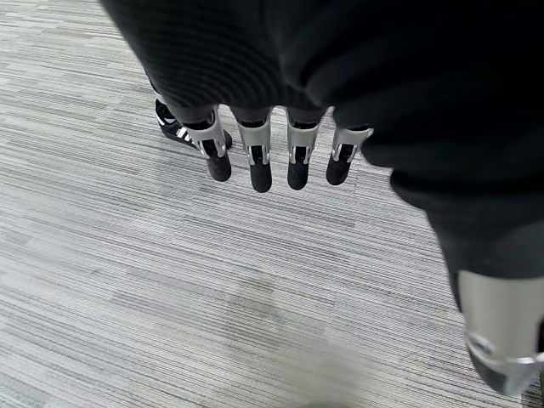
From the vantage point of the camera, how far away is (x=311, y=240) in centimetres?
66.5

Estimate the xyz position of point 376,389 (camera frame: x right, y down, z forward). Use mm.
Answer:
(188, 327, 512)

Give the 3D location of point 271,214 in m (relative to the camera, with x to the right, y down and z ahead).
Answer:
(-0.017, -0.012, 0.698)

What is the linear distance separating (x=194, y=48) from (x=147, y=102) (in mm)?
993

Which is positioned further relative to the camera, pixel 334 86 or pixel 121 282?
pixel 121 282

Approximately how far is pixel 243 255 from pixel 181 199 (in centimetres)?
23.9

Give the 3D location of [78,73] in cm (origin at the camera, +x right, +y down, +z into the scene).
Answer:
(-72.7, -53.2, 97.1)

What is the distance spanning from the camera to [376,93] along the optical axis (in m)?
0.061

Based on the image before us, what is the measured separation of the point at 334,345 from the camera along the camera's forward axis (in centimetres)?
55.0

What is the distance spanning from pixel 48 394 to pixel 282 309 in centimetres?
47.9

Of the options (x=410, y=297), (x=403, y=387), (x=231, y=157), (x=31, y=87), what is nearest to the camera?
(x=403, y=387)

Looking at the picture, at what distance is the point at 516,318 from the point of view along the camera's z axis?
0.071m

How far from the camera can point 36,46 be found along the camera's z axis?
3.459ft

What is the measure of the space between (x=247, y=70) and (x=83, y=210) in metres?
0.800

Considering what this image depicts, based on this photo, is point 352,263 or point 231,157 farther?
point 231,157

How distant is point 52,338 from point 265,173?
2.155 feet

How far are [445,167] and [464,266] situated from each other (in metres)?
0.030

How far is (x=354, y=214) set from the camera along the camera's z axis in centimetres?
70.1

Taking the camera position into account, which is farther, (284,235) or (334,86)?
(284,235)

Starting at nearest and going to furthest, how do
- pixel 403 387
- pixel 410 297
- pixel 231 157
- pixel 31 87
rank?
pixel 403 387
pixel 410 297
pixel 231 157
pixel 31 87

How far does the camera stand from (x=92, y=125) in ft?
2.773

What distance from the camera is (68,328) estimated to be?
1.846 feet

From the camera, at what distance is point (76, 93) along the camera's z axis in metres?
0.919
